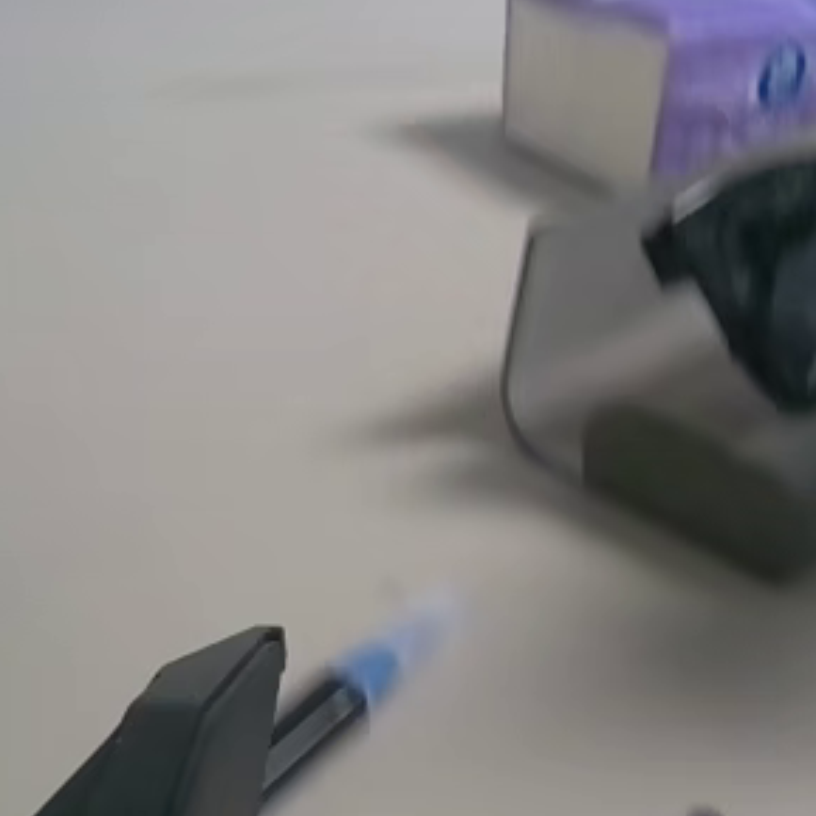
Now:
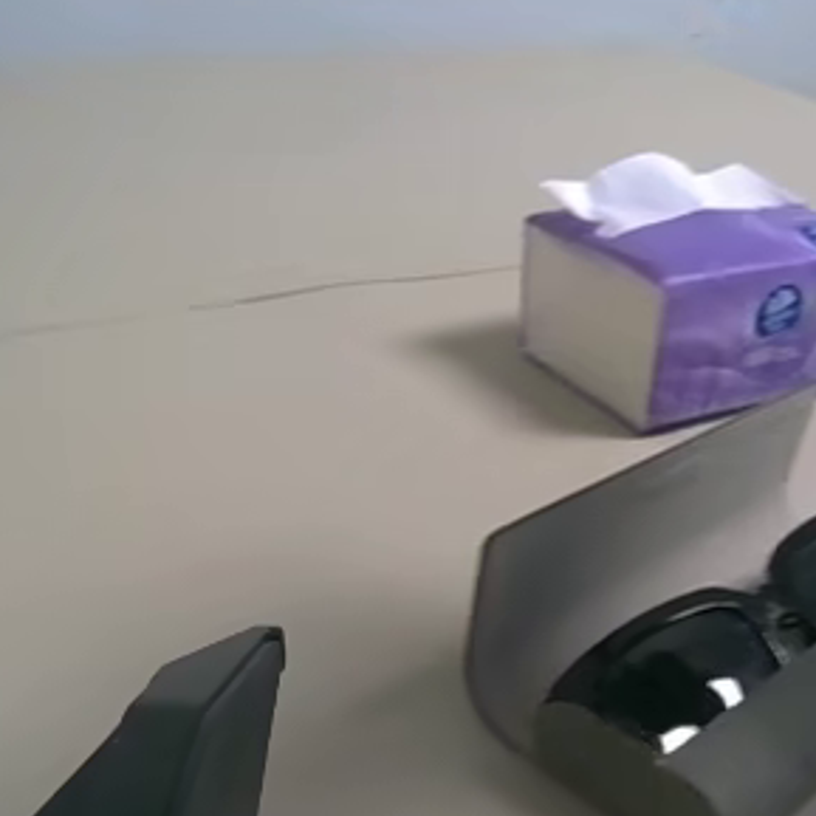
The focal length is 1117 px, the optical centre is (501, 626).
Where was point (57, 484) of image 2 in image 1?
[24, 255]
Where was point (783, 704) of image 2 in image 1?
out of view
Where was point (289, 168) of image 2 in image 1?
out of view
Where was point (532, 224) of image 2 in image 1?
out of view
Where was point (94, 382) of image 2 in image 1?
[49, 168]
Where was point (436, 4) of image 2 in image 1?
out of view
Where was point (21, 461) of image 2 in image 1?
out of view
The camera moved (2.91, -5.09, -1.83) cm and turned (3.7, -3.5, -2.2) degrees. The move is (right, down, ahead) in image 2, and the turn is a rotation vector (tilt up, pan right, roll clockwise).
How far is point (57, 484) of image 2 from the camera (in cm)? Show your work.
In image 1: (24, 255)
Lens distortion: small
Without the rotation = (24, 255) rotated by (-3.7, 3.5, 2.2) degrees = (123, 325)
Parallax in y = 325 − 484 = -159 px
Pixels from centre = 325 − 626 = -301 px
Depth = (focal length × move down − pixels from centre × move ahead) ÷ parallax = (1117 × (-5.09) − (-301) × (-1.83)) ÷ (-159) = (-5685.53 − 550.83) ÷ (-159) = -6236.36 ÷ (-159) = 39.2 cm
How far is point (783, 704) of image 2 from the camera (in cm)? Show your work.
In image 1: out of view, so can't triangulate
Depth ≈ 27.5 cm
